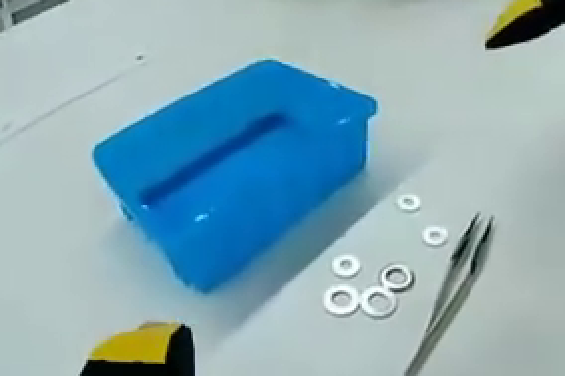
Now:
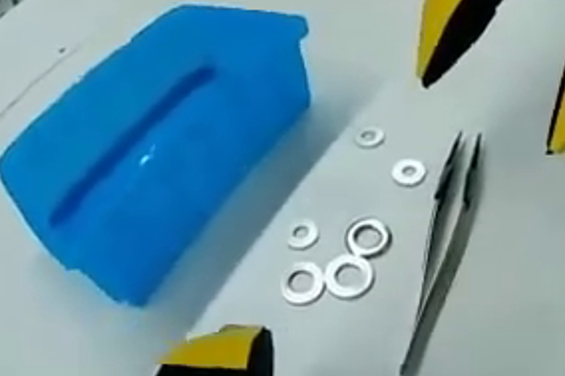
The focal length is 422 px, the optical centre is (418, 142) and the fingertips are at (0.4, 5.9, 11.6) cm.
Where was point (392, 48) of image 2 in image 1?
[438, 131]
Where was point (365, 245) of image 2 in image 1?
[393, 282]
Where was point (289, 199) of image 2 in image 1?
[340, 238]
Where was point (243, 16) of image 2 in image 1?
[322, 85]
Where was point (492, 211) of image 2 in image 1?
[489, 278]
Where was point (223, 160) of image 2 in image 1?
[293, 195]
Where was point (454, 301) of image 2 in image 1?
[451, 334]
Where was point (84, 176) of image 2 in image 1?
[169, 177]
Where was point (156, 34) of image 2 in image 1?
[244, 79]
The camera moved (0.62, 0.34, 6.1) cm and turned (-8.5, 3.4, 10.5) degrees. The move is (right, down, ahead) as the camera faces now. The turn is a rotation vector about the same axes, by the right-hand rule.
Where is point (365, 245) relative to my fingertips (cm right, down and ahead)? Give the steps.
Same point in image 1: (393, 282)
Lens distortion: too large to triangulate
Estimated depth ~ 16.9 cm
Right of the camera = (x - centre x) * depth / focal length = (365 - 418) * 16.9 / 422 = -2.1 cm
Down from the camera = (y - centre y) * depth / focal length = (245 - 142) * 16.9 / 422 = 4.1 cm
From the fingertips = (right, down, depth) - fingertips = (-2.1, 4.1, 16.9) - (0.4, 5.9, 11.6) = (-2.5, -1.8, 5.3) cm
Between the fingers? no
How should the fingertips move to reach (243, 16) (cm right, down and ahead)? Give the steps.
Same point in image 1: (322, 85)
Lens distortion: too large to triangulate
Estimated depth ~ 22.3 cm
Right of the camera ~ -10.2 cm
Down from the camera ~ -7.3 cm
From the fingertips = (right, down, depth) - fingertips = (-10.2, -7.3, 22.3) - (0.4, 5.9, 11.6) = (-10.6, -13.2, 10.7) cm
Between the fingers? no
